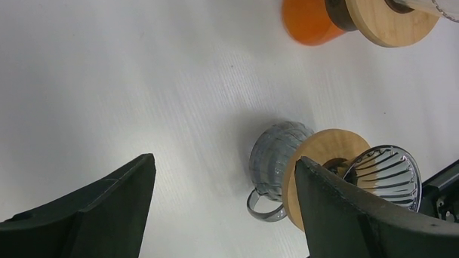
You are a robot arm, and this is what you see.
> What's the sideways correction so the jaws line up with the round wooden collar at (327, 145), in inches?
Right by 4.2 in.
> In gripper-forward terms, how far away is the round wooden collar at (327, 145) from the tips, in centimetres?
10.0 cm.
